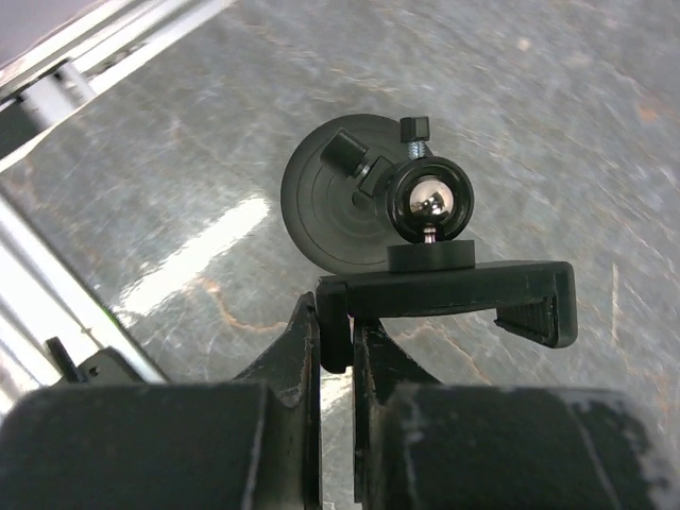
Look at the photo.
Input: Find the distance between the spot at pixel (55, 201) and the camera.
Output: 277mm.
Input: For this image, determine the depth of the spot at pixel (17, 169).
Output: 272mm.
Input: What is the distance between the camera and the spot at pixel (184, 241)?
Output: 292mm.
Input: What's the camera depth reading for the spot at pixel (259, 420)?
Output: 42mm.
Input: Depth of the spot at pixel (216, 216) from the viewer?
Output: 295mm.
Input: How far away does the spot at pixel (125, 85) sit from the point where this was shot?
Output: 283mm.
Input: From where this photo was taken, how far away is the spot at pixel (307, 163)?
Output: 286mm.
